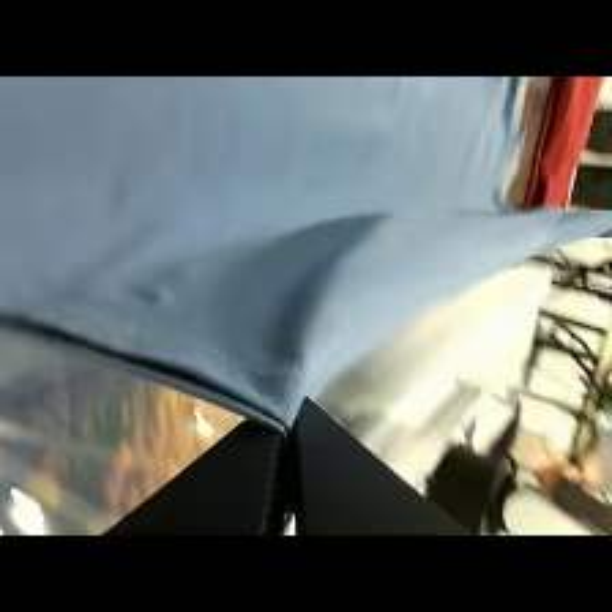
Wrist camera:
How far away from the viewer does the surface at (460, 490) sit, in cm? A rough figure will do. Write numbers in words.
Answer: seventy-four centimetres
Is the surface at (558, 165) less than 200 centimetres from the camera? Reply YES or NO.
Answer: YES
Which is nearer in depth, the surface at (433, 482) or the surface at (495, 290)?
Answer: the surface at (433, 482)
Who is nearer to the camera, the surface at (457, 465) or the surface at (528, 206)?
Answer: the surface at (457, 465)
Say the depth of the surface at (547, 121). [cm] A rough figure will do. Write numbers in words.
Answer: eighty-three centimetres
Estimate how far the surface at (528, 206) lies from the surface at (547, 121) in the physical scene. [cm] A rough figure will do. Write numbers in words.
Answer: eleven centimetres
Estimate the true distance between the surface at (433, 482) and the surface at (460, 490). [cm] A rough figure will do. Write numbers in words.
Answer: three centimetres
